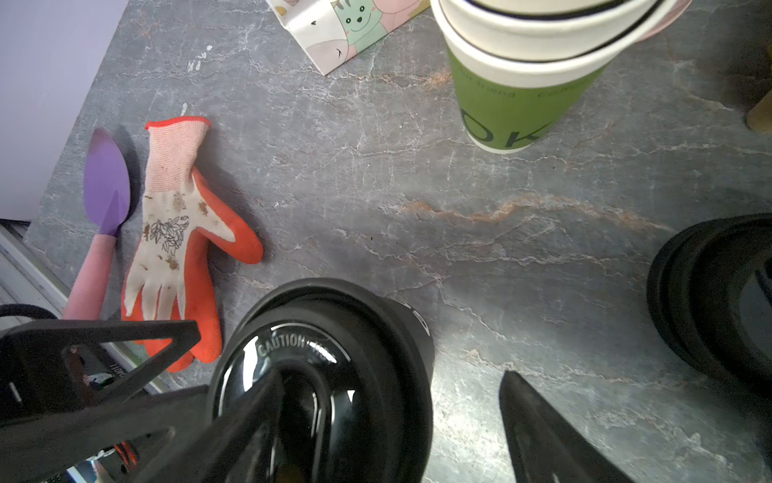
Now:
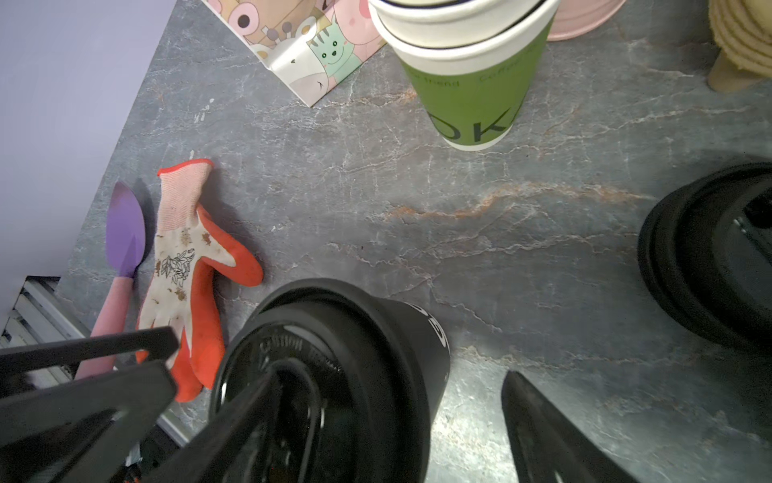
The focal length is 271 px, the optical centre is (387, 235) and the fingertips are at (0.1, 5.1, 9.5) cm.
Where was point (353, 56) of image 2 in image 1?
[379, 25]
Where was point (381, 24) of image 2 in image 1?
[444, 17]
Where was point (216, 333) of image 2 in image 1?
[211, 307]
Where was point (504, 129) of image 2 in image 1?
[537, 138]
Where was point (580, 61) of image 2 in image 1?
[622, 74]
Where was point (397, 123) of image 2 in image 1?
[420, 110]
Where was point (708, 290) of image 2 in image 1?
[714, 330]
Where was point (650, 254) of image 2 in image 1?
[661, 286]
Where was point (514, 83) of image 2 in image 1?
[566, 101]
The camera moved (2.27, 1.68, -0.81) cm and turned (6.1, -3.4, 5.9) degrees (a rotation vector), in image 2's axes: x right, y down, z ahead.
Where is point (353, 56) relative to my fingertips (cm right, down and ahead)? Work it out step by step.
Same point in image 1: (379, 25)
Lens distortion: small
Without the rotation = (379, 25) rotated by (-6.1, 3.4, -5.9) degrees = (377, 69)
Parallax in x = 377 - 353 = 24 px
Pixels from centre = 377 - 387 = -10 px
Depth = (focal length * move right - pixels from centre * move ahead) / parallax = (271 * 2.27 - (-10) * (-0.81)) / 24 = (615.17 - 8.1) / 24 = 607.07 / 24 = 25.3 cm
Right of the camera ≈ -3.2 cm
Down from the camera ≈ -15.5 cm
From the fingertips = (right, down, depth) - fingertips = (-3.2, -15.5, 25.3) - (0.1, 5.1, 9.5) = (-3.3, -20.6, 15.8) cm
Is that point where the fingertips would close? no
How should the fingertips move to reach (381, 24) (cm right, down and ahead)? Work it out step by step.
Same point in image 1: (444, 17)
Lens distortion: small
Without the rotation = (444, 17) rotated by (-6.1, 3.4, -5.9) degrees = (436, 54)
Parallax in x = 436 - 381 = 55 px
Pixels from centre = 436 - 387 = 49 px
Depth = (focal length * move right - pixels from centre * move ahead) / parallax = (271 * 2.27 - 49 * (-0.81)) / 55 = (615.17 - (-39.69)) / 55 = 654.86 / 55 = 11.9 cm
Right of the camera ≈ -0.3 cm
Down from the camera ≈ -8.6 cm
From the fingertips = (right, down, depth) - fingertips = (-0.3, -8.6, 11.9) - (0.1, 5.1, 9.5) = (-0.4, -13.7, 2.4) cm
Is that point where the fingertips would close? no
